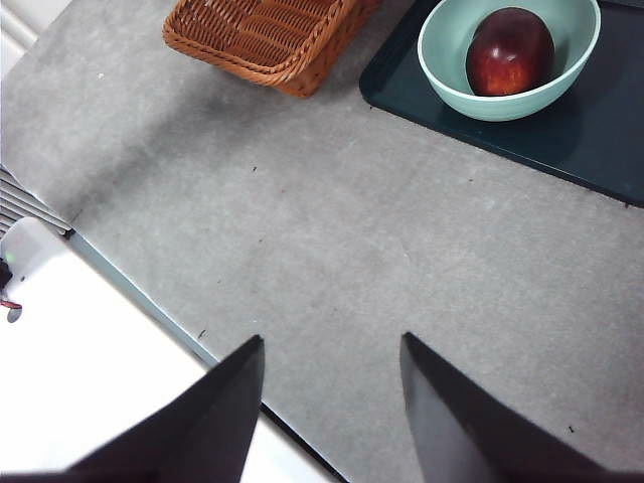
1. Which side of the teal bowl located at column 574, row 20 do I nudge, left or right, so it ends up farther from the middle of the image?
left
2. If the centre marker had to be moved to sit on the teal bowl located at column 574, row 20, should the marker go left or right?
right
